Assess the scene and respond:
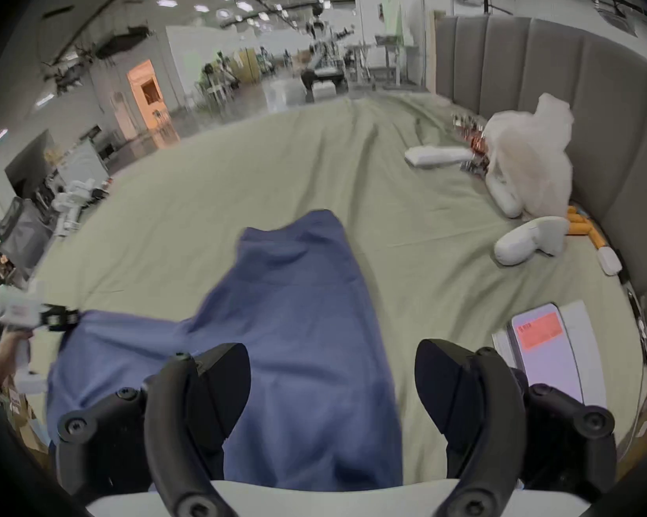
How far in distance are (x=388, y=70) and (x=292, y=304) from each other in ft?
15.961

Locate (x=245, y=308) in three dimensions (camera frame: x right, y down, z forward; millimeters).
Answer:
(-84, 54, 228)

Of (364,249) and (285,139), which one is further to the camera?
(285,139)

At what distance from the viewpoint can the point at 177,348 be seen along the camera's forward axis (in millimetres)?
208

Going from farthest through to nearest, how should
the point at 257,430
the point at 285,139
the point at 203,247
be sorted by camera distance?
the point at 285,139, the point at 203,247, the point at 257,430

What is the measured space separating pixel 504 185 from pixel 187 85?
7.467 meters

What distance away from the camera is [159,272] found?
298mm

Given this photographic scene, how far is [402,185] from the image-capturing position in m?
0.326

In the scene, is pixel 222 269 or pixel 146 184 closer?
pixel 222 269

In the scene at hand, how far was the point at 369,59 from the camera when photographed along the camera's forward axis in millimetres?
3168

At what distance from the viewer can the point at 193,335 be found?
21.5cm

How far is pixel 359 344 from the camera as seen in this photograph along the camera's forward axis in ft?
0.629

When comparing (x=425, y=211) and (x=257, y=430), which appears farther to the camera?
(x=425, y=211)

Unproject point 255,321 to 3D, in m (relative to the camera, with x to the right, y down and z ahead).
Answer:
(-0.070, 0.065, 0.217)

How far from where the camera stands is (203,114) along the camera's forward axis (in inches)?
146.57

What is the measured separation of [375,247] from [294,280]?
0.103 metres

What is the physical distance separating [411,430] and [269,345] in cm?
14.8

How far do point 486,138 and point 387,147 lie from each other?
20.1 centimetres

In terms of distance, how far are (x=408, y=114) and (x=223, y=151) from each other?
545mm

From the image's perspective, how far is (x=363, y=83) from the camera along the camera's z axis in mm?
2798

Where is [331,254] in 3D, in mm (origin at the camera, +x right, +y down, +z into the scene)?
(10, -4, 254)

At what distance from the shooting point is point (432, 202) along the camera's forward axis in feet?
0.963

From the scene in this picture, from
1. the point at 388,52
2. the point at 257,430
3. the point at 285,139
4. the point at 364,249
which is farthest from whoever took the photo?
the point at 388,52
